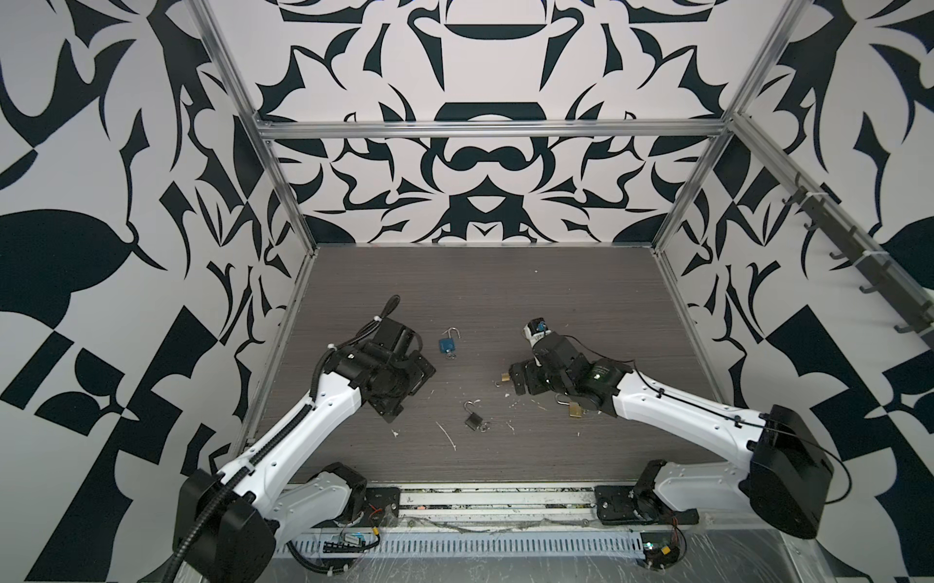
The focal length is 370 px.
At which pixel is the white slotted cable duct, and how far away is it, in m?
(308, 547), 0.713 m
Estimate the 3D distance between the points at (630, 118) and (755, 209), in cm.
37.0
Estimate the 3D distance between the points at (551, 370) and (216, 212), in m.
0.800
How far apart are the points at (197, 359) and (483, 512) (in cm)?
67.5
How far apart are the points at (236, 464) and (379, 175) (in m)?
0.839
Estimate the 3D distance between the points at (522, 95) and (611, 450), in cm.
86.9
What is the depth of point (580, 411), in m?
0.881
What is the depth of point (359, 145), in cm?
100.6
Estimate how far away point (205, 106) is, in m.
0.801
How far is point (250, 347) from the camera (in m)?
0.956
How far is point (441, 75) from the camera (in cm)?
86.6
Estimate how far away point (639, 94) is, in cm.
90.3
